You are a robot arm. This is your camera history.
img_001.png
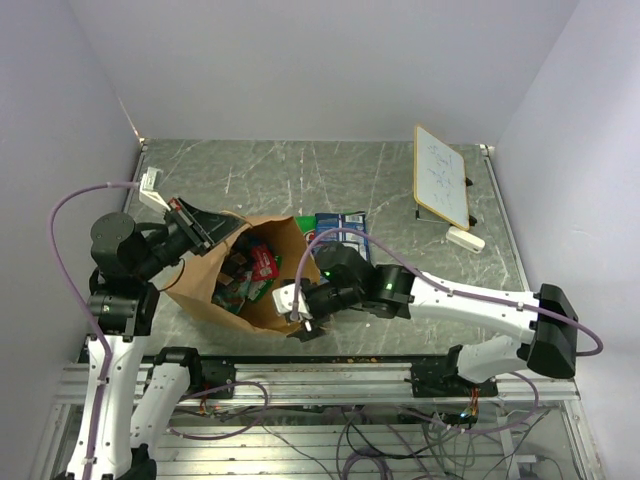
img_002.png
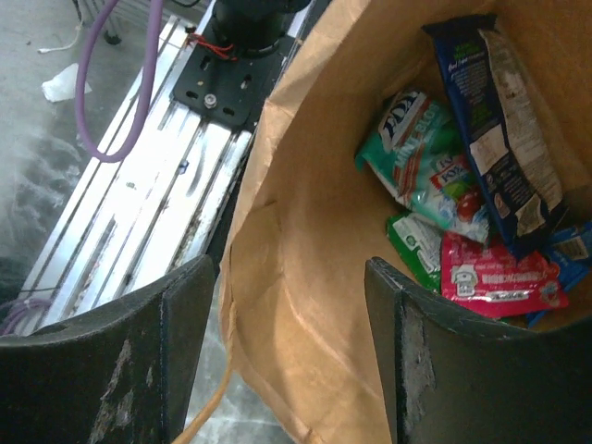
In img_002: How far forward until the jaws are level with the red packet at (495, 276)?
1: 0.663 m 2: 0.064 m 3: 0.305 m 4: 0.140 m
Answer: 2
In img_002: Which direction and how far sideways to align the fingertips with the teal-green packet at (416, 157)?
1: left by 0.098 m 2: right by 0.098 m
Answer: 2
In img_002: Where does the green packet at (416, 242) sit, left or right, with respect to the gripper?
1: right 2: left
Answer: 1
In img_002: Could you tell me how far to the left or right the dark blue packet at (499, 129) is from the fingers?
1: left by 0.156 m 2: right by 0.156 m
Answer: 2
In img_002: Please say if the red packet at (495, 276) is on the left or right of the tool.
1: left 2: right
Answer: 2
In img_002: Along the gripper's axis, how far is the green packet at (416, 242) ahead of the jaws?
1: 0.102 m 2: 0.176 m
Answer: 1
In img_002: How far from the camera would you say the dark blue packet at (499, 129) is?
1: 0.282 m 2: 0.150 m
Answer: 1
